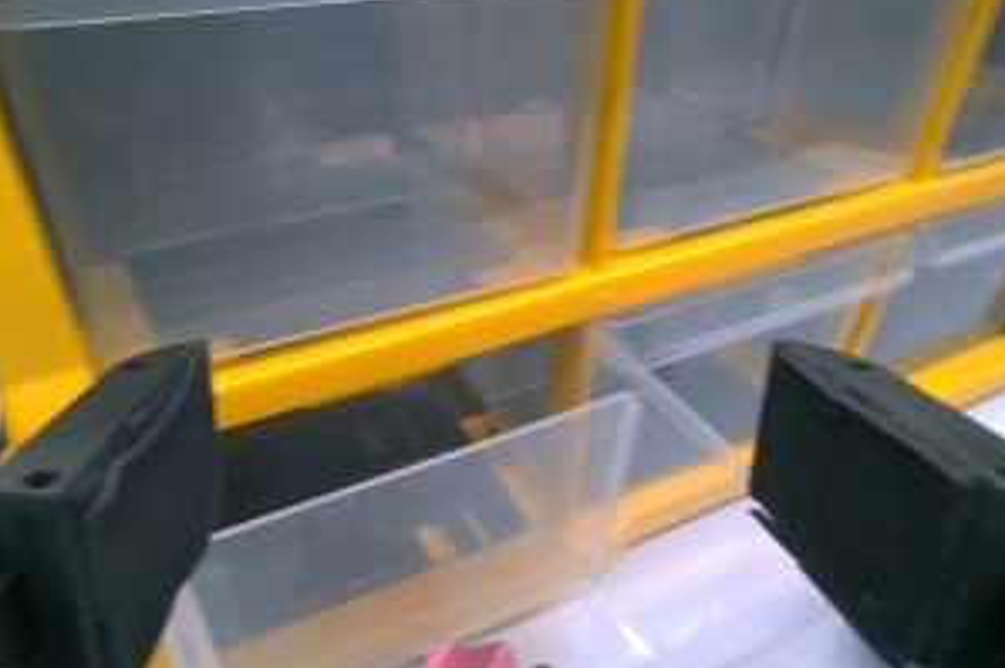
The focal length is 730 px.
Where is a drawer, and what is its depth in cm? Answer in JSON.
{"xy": [301, 140], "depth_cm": 13.8}
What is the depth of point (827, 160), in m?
0.206
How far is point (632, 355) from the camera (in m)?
0.198
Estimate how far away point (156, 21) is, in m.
0.116
